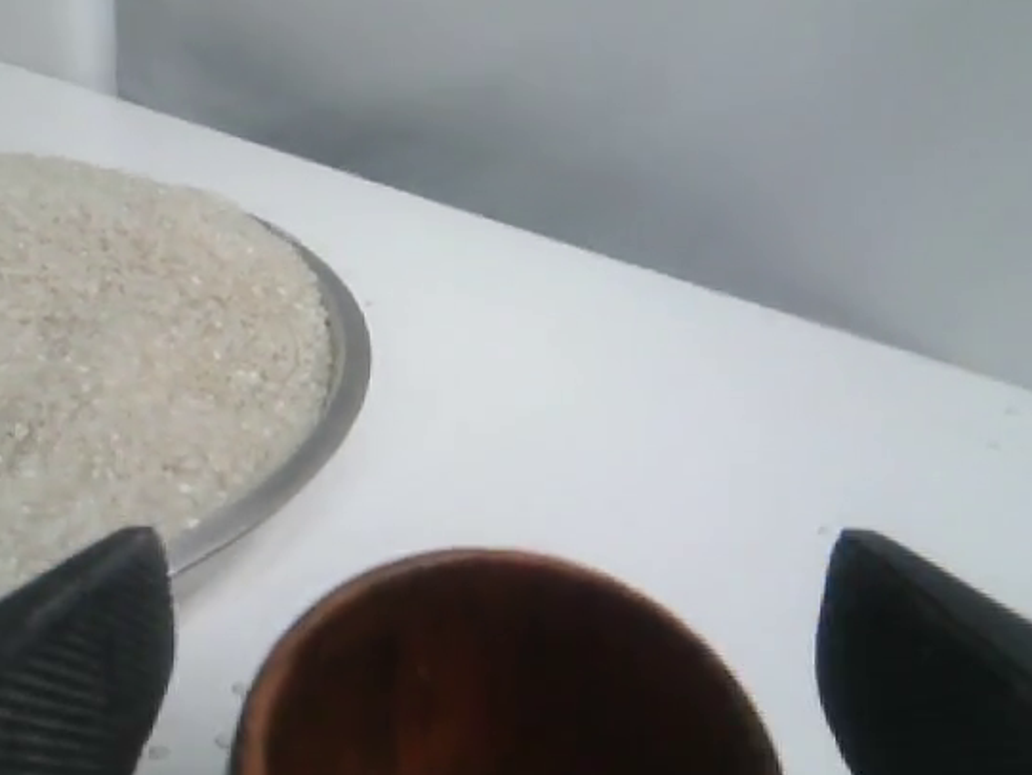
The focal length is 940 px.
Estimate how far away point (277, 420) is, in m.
0.246
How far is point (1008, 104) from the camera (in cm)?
37.6
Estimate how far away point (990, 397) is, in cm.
39.4
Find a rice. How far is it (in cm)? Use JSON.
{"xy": [105, 352], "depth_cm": 26.8}
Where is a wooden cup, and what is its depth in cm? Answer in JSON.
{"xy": [477, 714], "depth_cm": 15.9}
